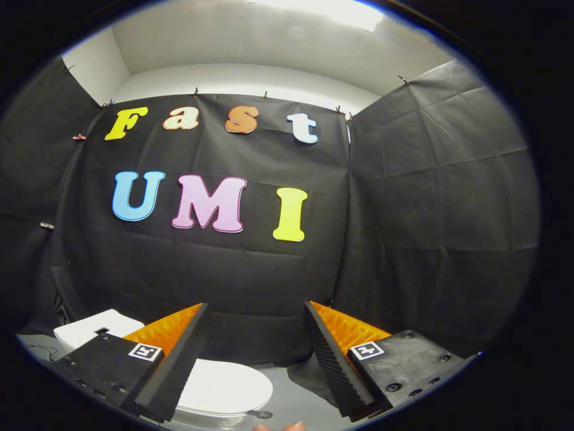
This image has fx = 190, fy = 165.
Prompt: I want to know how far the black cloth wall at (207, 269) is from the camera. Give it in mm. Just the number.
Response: 898

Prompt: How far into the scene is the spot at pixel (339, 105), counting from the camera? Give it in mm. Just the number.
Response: 1300

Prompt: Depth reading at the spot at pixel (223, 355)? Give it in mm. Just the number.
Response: 827

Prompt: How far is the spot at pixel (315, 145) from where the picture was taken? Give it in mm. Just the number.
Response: 1131

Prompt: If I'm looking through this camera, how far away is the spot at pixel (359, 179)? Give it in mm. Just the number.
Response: 1042

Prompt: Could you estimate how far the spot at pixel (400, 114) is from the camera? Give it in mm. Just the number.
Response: 738

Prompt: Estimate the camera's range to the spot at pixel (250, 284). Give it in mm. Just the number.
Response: 935

